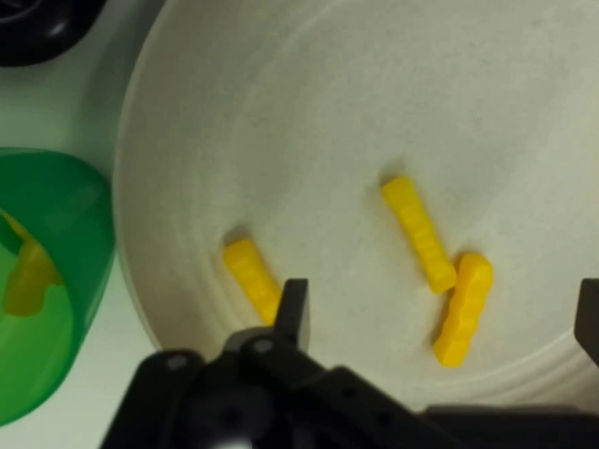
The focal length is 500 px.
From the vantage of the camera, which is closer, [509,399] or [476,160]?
[476,160]

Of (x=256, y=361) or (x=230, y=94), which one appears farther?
(x=230, y=94)

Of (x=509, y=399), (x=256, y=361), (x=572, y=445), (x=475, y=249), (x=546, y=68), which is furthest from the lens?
(x=509, y=399)

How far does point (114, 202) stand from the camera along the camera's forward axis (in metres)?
0.17

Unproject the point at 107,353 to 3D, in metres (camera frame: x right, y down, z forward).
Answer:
(-0.085, 0.057, 0.229)

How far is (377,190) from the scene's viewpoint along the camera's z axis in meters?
0.20

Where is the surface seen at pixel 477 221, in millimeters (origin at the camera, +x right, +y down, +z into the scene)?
(75, -1, 203)

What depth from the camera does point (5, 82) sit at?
7.44 inches

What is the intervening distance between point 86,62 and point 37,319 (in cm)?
9.3

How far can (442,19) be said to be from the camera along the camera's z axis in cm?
17.6

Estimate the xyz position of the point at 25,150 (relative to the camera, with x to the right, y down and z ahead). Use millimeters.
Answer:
(-94, -26, 182)

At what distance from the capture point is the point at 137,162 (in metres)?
0.17

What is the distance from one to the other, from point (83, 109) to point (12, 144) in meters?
0.03

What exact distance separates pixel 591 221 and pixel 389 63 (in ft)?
0.36

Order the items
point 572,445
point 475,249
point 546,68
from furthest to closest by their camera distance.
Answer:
1. point 475,249
2. point 546,68
3. point 572,445

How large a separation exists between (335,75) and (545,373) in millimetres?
169

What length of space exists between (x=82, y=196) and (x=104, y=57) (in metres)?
0.05

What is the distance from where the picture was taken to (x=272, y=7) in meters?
0.17

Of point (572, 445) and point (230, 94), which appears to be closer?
point (572, 445)

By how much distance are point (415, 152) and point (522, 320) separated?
0.316ft

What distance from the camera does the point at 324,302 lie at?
0.22 m

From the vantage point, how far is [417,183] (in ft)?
0.65

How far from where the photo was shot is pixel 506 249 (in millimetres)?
208
